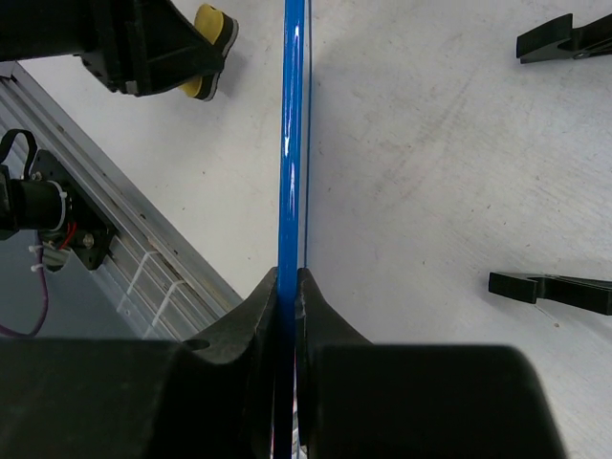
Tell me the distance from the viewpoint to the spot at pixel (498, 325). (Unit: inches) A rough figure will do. 10 inches
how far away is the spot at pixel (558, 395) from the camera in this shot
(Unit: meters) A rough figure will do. 0.23 meters
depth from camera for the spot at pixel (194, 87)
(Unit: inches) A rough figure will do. 12 inches
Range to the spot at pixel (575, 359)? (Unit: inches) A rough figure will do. 9 inches
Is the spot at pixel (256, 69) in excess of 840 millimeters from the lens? No
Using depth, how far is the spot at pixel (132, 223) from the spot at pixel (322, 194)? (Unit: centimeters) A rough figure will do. 25 centimeters
